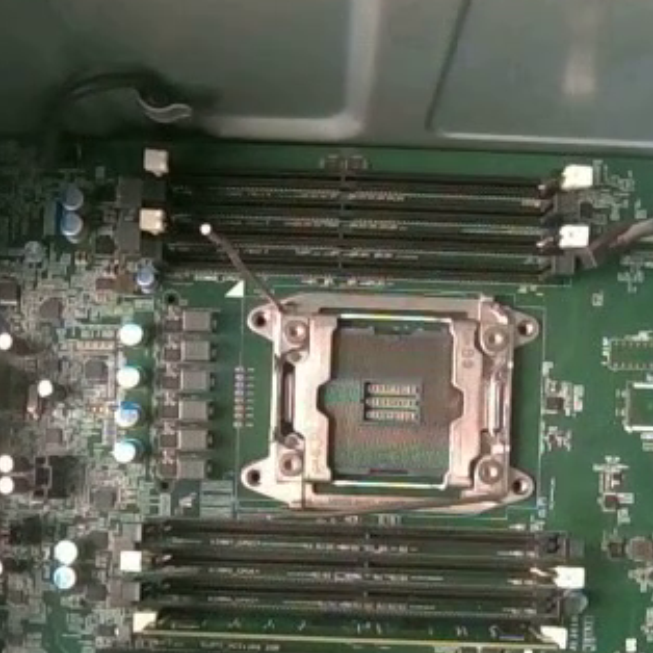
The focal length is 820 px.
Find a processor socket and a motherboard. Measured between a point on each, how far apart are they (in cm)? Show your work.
Processor socket: at (392, 383), depth: about 29.2 cm
Motherboard: at (346, 433), depth: about 29.2 cm
Difference across the image: about 2.4 cm
Depth difference = 29.2 - 29.2 = 0.0 cm
Distance = sqrt(difference across the image^2 + depth difference^2) = sqrt(2.4^2 + 0.0^2) = 2.4 cm
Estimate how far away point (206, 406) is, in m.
0.290
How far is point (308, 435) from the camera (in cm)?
28.9
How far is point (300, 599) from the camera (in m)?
0.294
